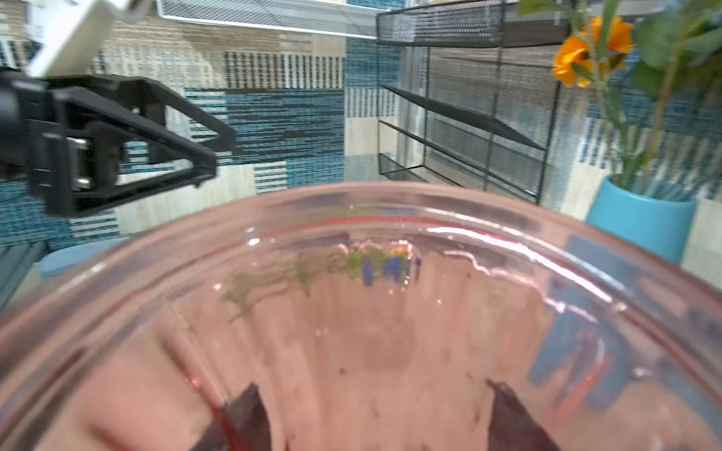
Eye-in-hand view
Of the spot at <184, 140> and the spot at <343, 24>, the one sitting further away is the spot at <343, 24>.
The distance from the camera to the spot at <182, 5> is 536 mm.
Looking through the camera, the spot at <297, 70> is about 703 mm away.
